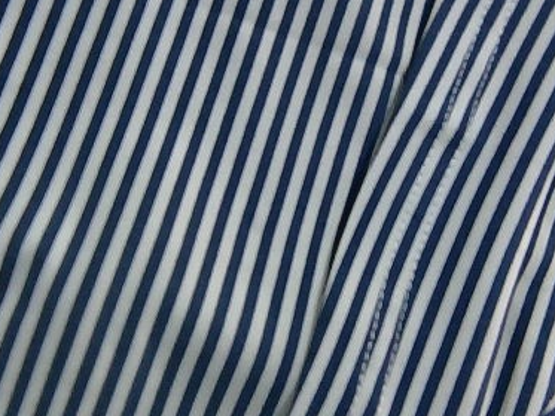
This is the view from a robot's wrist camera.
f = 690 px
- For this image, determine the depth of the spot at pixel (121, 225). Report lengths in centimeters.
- 17.3 centimetres
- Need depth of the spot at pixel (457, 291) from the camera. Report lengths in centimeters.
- 18.1 centimetres
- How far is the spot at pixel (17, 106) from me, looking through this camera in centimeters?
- 17.1 centimetres
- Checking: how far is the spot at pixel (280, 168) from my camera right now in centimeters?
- 18.3 centimetres
